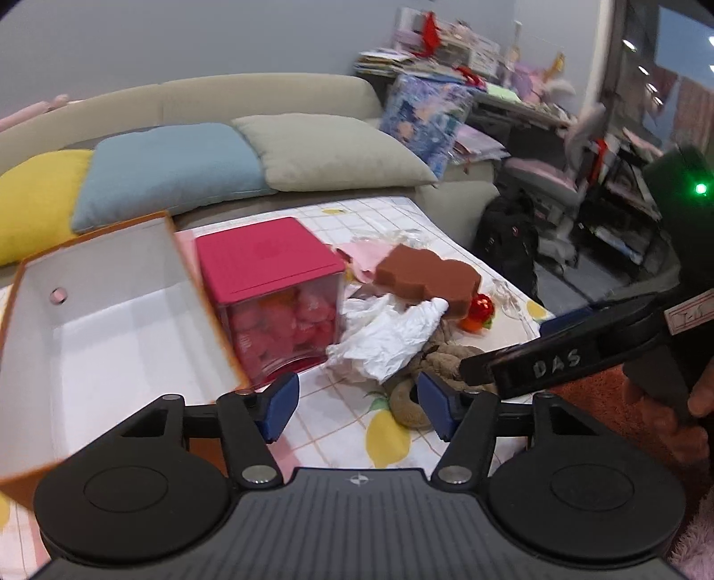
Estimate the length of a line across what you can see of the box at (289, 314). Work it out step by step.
Physical size ~ 16.4 cm
Opposite edges: (254, 224), (310, 366)
Apparent size = sqrt((310 - 254)**2 + (366 - 224)**2) = 153 px
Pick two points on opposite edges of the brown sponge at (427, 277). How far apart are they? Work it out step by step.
Physical size ~ 11.7 cm
Opposite edges: (383, 260), (472, 296)
Apparent size = sqrt((472 - 383)**2 + (296 - 260)**2) = 96 px
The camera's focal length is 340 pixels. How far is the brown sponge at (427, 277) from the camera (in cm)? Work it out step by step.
Depth = focal length * physical size / apparent size = 340 * 11.7 / 96 = 41.4 cm
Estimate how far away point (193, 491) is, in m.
0.050
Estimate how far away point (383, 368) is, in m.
0.294
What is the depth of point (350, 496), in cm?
5.4
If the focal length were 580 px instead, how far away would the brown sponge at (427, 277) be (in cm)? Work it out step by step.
Depth = focal length * physical size / apparent size = 580 * 11.7 / 96 = 70.7 cm
